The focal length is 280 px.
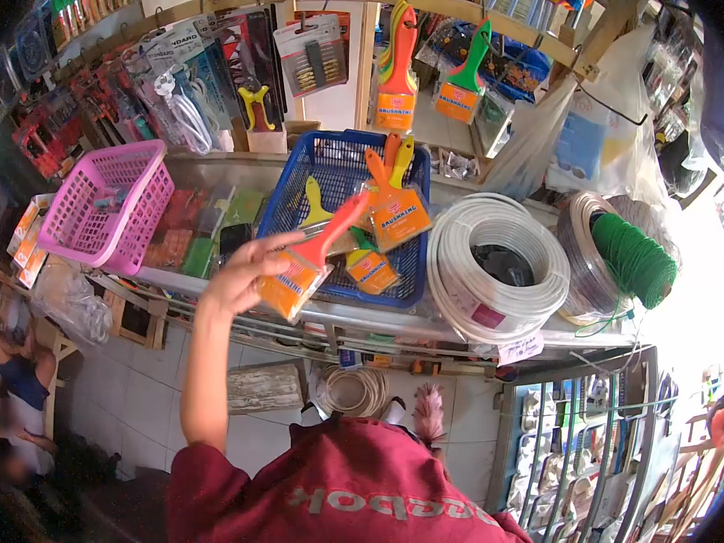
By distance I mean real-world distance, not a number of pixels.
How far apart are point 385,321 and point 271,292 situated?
229 mm

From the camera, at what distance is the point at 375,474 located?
0.27 meters

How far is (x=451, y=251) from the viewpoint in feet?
1.29

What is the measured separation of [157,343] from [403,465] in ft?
5.29

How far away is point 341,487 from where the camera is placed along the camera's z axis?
0.23m

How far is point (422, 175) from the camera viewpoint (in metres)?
0.49

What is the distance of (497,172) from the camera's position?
0.52 m

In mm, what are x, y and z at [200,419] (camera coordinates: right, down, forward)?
(-225, 208, 299)

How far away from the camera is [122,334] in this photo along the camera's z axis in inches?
42.39

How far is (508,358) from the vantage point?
48.9 centimetres

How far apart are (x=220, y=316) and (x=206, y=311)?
0.02 metres

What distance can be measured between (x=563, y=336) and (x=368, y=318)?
0.43 meters

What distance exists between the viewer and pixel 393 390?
4.663ft

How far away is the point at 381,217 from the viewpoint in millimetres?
472

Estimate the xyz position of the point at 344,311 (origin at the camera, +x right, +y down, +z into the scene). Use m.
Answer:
(-0.029, 0.067, 0.468)

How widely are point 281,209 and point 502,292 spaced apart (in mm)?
377

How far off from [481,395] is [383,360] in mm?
724

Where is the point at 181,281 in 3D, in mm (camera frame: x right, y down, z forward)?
(-391, 23, 509)
